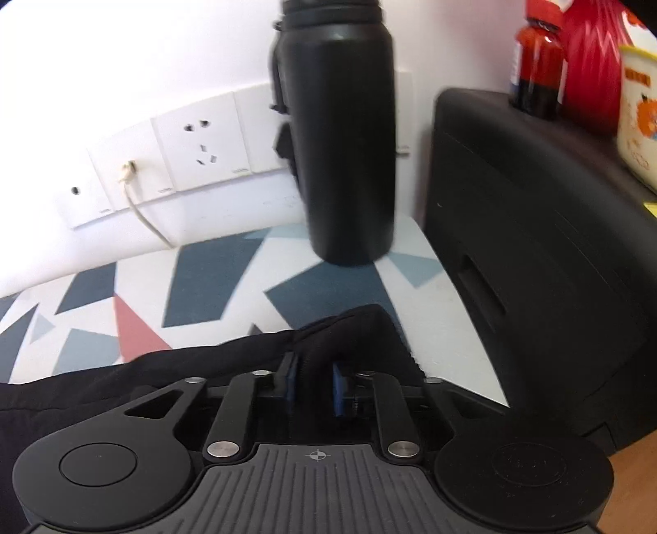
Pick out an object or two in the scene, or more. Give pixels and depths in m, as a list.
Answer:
- black bottle [345, 140]: 0.188 m
- wall sockets [197, 148]: 0.255 m
- black cabinet [546, 255]: 0.143 m
- cover [205, 279]: 0.281 m

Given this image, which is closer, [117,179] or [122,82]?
[122,82]

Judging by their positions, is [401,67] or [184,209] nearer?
[401,67]

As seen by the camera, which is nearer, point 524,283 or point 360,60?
point 360,60

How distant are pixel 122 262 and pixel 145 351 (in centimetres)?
15.8

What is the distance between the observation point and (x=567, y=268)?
127 millimetres

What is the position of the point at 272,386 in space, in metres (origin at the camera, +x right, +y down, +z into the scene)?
(-0.014, 0.033, 0.097)

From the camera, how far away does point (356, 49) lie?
140 millimetres

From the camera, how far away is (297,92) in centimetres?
17.6

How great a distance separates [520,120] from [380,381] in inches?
7.25

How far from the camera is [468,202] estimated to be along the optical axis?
0.714ft

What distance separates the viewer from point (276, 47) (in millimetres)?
169

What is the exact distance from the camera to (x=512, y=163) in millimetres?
154

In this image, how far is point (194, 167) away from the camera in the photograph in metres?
0.267

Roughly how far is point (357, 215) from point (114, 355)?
0.242 m

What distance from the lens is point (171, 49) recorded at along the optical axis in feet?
0.613

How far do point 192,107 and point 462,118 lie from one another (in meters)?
0.230

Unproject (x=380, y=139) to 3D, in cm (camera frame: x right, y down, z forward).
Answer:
(4.4, -9.8, 18.7)
